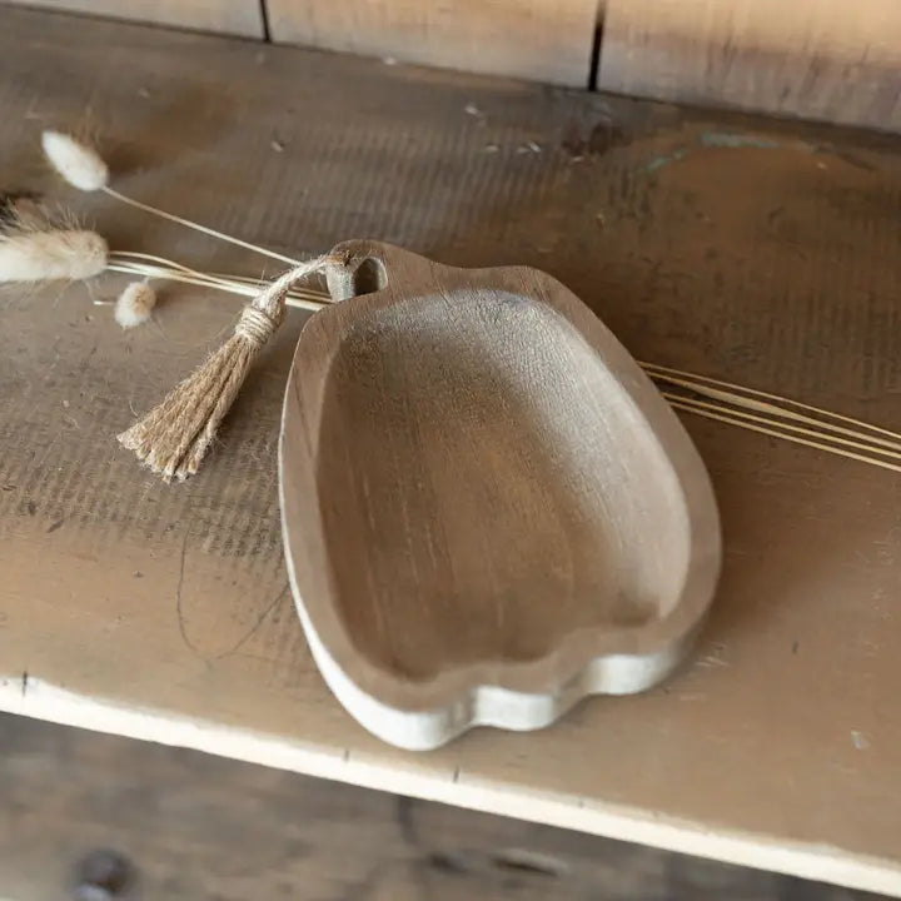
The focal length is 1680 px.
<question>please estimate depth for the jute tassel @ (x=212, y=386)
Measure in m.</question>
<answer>Roughly 0.563 meters</answer>
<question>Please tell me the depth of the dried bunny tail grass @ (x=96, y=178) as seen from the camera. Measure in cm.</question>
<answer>Roughly 62.5 centimeters</answer>
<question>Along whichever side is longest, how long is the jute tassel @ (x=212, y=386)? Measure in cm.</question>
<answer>Roughly 9.2 centimeters</answer>
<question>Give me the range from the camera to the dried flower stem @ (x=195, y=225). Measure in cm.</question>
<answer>Roughly 62.0 centimeters</answer>
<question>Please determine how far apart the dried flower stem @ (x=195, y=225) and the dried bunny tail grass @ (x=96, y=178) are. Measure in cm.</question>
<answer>Roughly 4.2 centimeters</answer>
